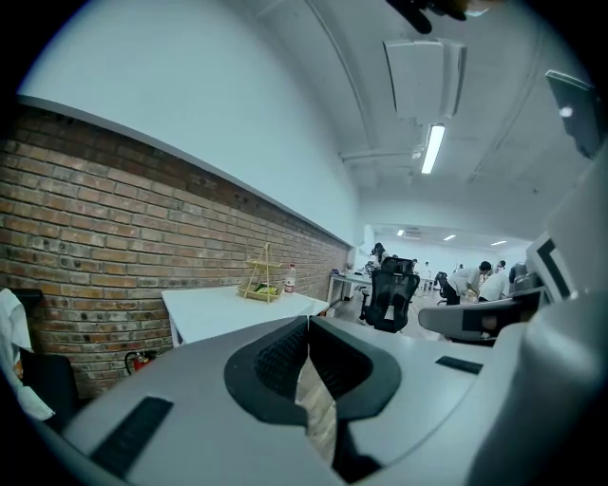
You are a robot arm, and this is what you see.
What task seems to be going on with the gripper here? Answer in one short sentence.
No clear task is under way, as the gripper isn't holding anything visible.
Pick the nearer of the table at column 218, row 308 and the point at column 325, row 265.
The table at column 218, row 308 is nearer.
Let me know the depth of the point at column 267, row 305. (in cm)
Maybe 72.2 centimeters.
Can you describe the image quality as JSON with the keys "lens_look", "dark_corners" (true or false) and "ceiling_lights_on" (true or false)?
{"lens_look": "fisheye", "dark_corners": true, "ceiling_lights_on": true}
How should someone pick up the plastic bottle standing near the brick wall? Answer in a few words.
Grip its sides gently, keeping it upright.
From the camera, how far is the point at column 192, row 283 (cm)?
It's roughly 68.1 centimeters from the lens.
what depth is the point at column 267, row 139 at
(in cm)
87.0 centimeters.
